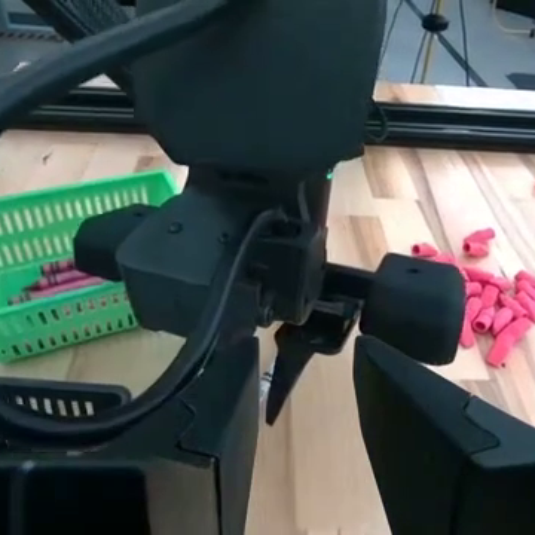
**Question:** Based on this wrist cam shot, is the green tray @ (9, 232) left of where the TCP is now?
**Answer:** Yes.

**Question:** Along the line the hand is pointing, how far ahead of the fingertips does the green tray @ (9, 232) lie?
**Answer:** 9.3 in.

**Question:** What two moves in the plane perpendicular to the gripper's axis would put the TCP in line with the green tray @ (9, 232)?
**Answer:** Left by 7.7 in, down by 1.6 in.

